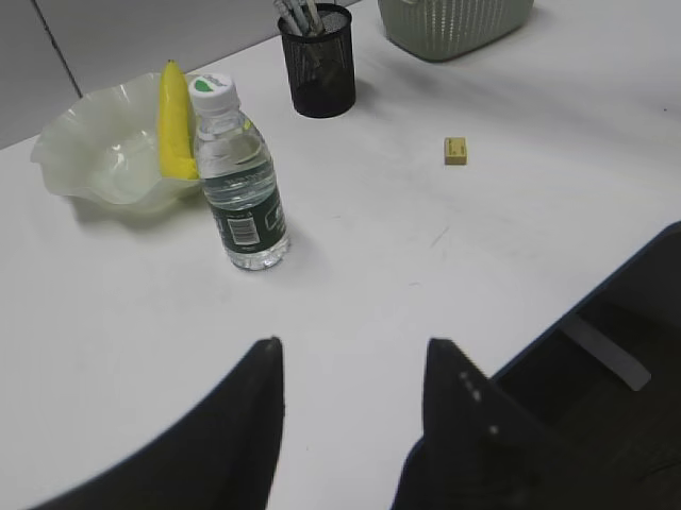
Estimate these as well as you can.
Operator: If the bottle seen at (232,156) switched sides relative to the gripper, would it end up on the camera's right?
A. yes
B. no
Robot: A
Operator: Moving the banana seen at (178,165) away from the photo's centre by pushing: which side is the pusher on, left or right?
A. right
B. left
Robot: A
